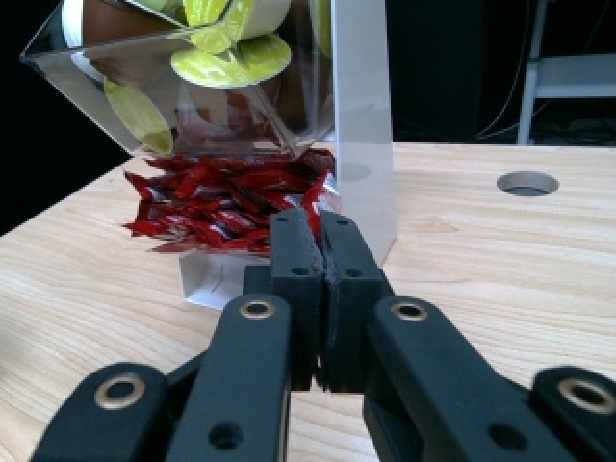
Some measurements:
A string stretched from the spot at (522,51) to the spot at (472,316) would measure 1.727 meters.
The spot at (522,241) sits 0.335 meters from the camera.
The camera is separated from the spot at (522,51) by 1.665 meters.
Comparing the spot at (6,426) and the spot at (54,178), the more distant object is the spot at (54,178).
